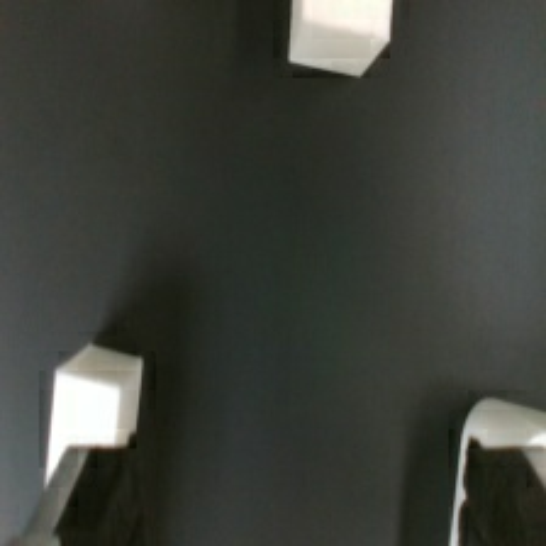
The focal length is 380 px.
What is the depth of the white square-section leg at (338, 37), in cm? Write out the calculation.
Actual size ≈ 3.5 cm
Edge pixels: (291, 37), (388, 37)
Size in pixels = 388 - 291 = 97 px
Distance from the camera = focal length * actual size / size in pixels = 380 * 3.5 / 97 = 13.7 cm
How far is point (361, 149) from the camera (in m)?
0.164
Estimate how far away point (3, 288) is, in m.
0.148
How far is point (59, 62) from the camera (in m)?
0.149
